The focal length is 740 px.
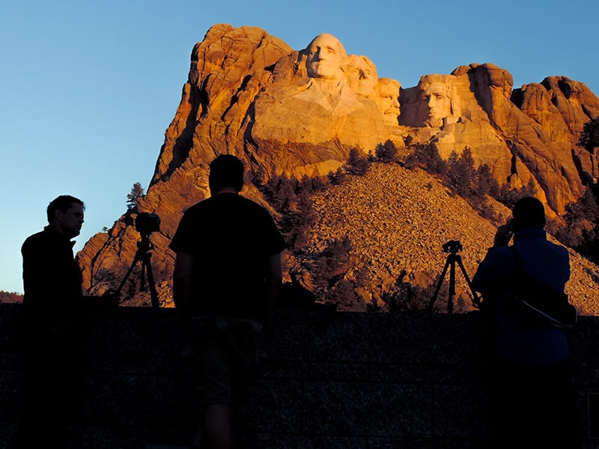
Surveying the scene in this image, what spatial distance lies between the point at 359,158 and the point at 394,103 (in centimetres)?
1075

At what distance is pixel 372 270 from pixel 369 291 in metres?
1.56

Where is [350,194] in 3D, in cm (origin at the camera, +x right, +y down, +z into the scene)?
(258, -149, 3728)

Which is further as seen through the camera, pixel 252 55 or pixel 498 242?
pixel 252 55

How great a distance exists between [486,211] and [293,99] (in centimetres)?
1182

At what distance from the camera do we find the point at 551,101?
50812 millimetres

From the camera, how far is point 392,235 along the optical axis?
32625 millimetres

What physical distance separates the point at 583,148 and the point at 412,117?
11458 mm

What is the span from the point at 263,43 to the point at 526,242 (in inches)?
1754

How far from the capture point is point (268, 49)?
4709 centimetres

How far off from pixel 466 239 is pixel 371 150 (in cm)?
1040

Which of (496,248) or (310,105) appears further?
(310,105)

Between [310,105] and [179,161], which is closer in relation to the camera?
[310,105]

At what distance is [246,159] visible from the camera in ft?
131

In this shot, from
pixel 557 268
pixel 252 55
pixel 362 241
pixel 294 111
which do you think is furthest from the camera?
pixel 252 55

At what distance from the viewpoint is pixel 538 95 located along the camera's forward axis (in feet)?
165

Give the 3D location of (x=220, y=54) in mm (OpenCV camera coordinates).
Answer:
(-5031, -10850, 47156)

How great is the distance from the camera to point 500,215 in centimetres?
3988

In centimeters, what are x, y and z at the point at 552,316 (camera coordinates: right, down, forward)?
(152, 56, 446)

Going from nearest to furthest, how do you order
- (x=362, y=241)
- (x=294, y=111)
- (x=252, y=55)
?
(x=362, y=241)
(x=294, y=111)
(x=252, y=55)

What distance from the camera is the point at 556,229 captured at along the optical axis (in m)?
43.4

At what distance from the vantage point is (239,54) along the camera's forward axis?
47.0 meters

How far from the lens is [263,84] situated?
1668 inches
